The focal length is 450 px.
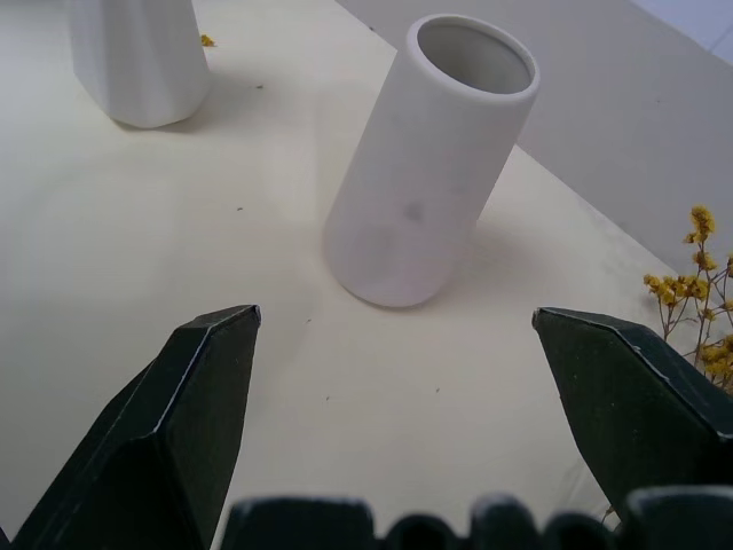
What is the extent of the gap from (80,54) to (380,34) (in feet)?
0.901

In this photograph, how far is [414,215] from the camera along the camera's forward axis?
20.9 centimetres

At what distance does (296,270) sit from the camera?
0.901ft

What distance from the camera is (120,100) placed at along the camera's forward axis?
0.281 metres

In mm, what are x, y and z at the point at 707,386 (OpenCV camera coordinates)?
(50, 16, 64)

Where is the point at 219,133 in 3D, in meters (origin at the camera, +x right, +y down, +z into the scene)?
(-0.099, -0.099, 0.317)

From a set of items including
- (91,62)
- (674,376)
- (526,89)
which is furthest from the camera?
(91,62)

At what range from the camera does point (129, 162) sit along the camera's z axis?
285 mm

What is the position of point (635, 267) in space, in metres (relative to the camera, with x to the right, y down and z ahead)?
(0.223, -0.005, 0.362)

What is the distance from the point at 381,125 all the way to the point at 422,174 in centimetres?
2.8

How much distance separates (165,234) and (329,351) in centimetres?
11.8

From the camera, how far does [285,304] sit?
26.1 cm

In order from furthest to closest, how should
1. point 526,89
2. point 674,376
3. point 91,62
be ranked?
point 91,62 > point 526,89 > point 674,376

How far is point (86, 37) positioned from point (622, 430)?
31.9cm

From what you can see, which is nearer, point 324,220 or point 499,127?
point 499,127

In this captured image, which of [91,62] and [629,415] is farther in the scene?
[91,62]

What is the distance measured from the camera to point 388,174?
20.1cm

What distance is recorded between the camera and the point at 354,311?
0.887ft

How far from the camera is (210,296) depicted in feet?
0.822

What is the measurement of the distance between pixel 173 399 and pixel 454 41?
0.640ft

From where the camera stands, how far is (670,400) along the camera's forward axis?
0.064 metres

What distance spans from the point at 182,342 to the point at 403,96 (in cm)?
14.3

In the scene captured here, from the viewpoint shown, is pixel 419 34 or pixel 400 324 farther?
pixel 400 324
